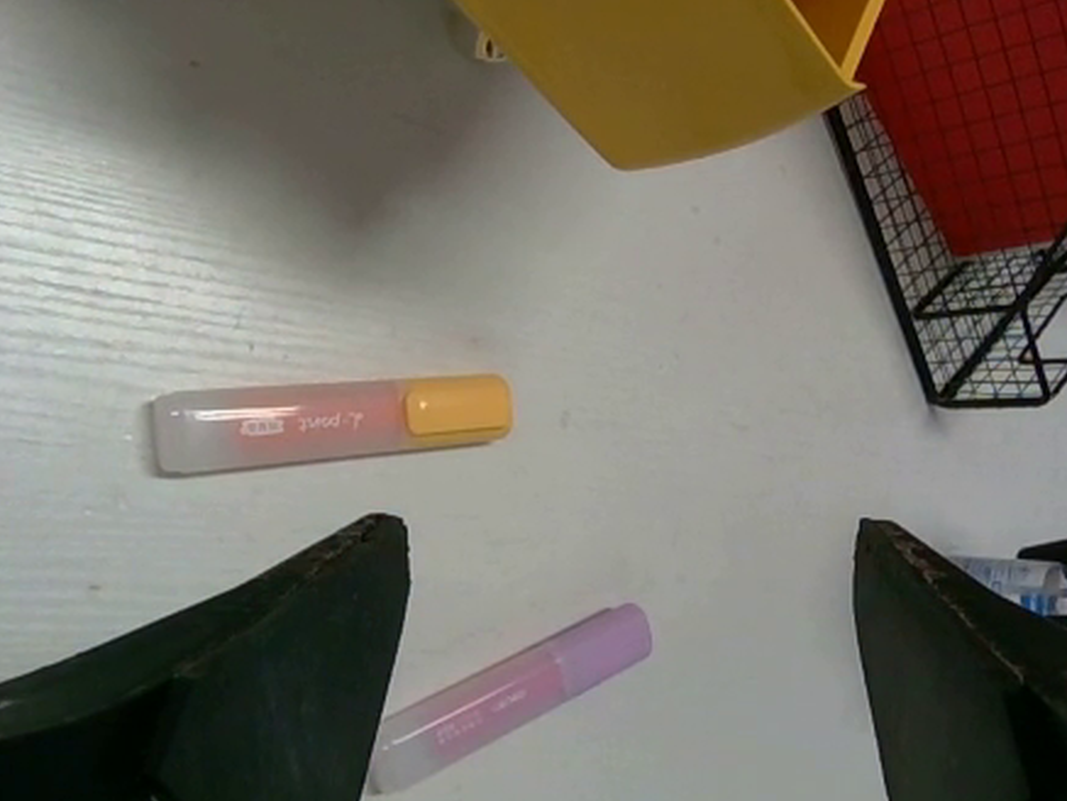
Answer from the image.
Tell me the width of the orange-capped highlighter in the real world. Roughly 2.3 cm.
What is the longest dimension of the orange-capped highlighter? Roughly 11.6 cm.
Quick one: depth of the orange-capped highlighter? Roughly 30.3 cm.
